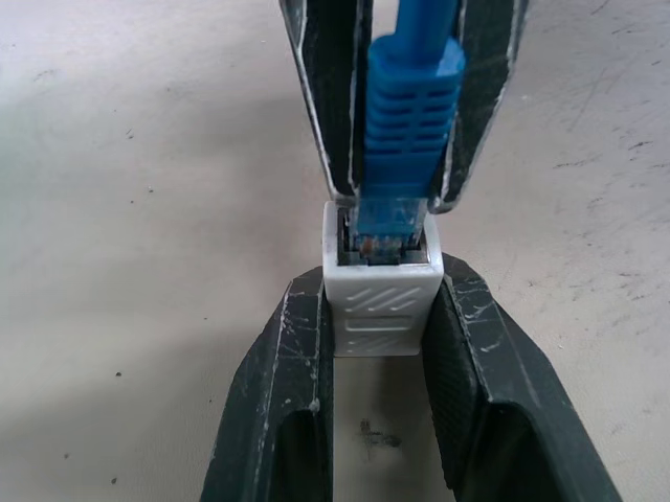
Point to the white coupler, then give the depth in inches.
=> 379,304, 3.0 inches
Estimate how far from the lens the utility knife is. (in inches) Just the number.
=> utility knife not visible
